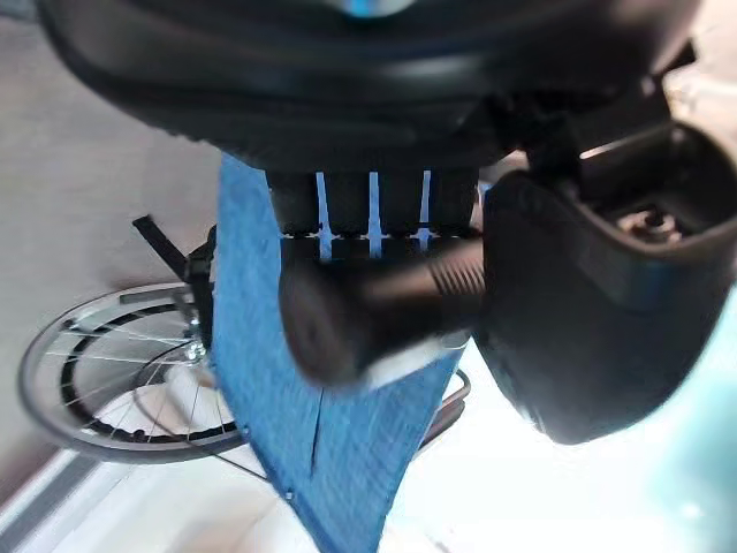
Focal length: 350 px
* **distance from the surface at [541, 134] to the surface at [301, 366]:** 12 centimetres
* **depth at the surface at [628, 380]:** 7 centimetres
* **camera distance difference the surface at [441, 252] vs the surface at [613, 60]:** 6 centimetres
